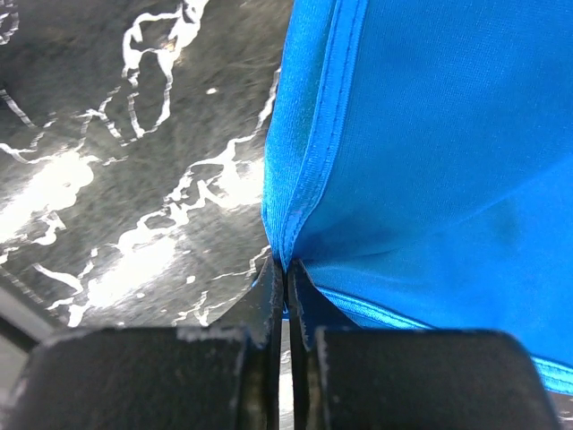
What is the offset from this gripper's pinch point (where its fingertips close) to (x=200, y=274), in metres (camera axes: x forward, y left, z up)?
(0.012, 0.040, -0.006)

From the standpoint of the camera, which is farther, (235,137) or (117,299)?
(117,299)

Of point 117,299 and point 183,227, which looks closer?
point 183,227

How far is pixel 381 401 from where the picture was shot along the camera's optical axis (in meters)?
0.030

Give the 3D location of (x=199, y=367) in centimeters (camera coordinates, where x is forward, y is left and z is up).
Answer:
(3.1, 0.8, -1.3)

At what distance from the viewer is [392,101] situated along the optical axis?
0.382 feet

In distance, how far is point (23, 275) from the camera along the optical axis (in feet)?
0.573

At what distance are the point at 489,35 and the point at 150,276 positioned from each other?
0.533 feet

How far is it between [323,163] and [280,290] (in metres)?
0.048

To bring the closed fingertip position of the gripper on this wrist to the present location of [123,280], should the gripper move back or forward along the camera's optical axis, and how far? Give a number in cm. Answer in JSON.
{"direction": "forward", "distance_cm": 1.9}

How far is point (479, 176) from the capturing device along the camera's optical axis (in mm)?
124

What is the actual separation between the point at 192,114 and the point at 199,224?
0.046m

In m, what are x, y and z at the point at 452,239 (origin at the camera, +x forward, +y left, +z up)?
(0.138, -0.064, -0.008)

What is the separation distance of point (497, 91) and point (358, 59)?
4.6cm

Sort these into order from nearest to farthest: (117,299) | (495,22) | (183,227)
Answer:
(495,22), (183,227), (117,299)

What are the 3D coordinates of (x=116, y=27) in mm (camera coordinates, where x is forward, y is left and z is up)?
(116, 58, 64)

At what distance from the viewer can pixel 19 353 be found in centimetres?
20.4

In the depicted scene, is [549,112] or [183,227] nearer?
[549,112]

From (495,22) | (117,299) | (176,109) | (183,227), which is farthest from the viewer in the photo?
(117,299)

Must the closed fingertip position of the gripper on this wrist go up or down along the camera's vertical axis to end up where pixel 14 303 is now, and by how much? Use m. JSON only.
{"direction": "down", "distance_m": 0.026}

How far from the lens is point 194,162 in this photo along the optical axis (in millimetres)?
135

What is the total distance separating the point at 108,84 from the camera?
12.5 cm

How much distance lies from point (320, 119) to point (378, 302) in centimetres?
8.2

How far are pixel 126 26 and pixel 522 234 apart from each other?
0.161 metres

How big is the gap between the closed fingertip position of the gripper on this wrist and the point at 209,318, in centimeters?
5.5

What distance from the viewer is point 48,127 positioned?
135mm

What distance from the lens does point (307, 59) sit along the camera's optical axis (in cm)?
11.2
